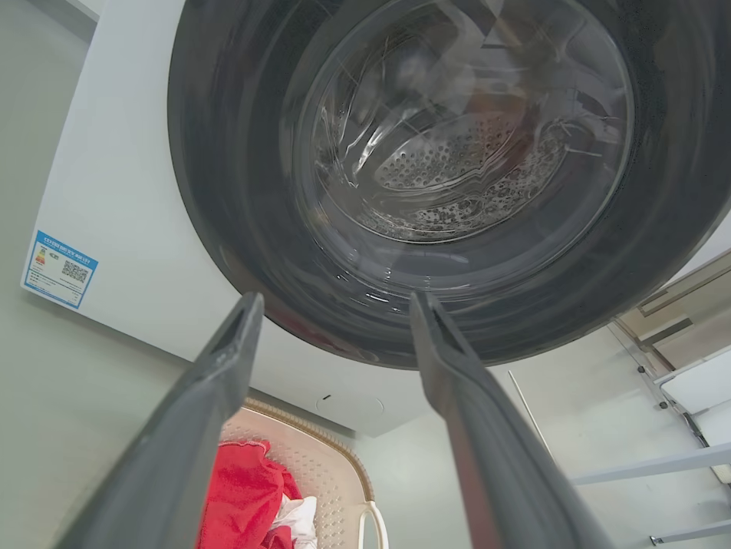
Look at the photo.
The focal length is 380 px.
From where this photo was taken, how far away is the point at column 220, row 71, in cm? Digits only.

26.8

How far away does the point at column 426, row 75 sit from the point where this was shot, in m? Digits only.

0.302

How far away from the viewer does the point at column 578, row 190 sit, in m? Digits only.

0.363

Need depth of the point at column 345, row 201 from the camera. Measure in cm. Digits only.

38.2

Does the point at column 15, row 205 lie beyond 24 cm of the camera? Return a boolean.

True

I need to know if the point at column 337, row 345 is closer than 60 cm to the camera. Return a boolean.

True

